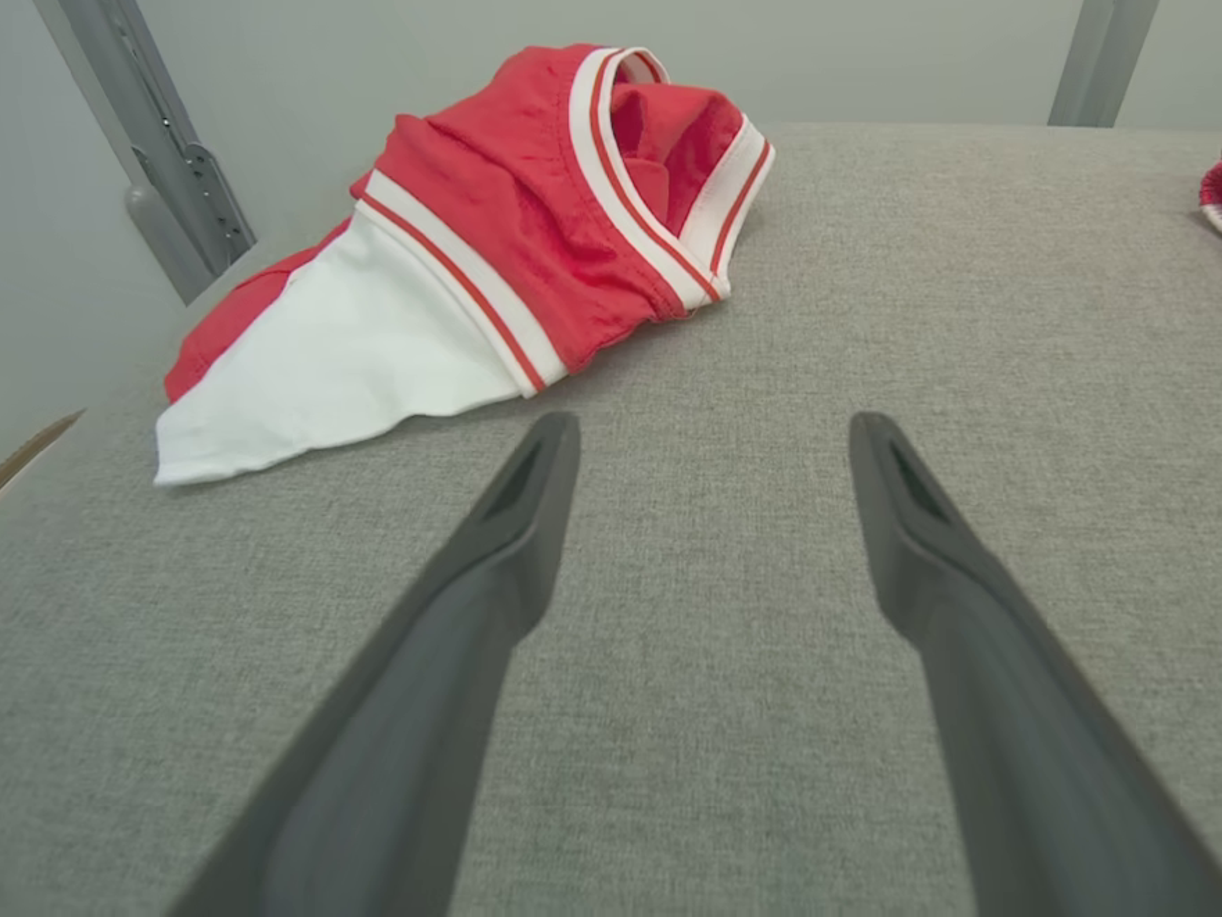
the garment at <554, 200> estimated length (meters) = 0.242
